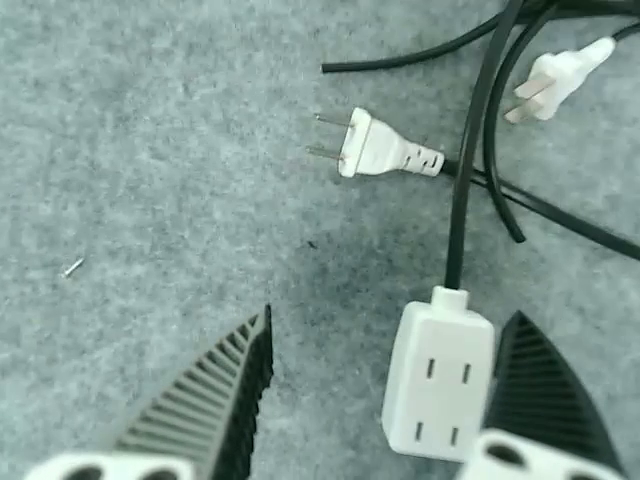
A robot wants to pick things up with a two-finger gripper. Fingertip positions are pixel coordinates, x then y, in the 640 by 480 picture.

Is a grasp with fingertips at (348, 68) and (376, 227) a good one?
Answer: Yes

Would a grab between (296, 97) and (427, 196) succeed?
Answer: No

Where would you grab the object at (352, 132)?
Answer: [[374, 234], [400, 79]]

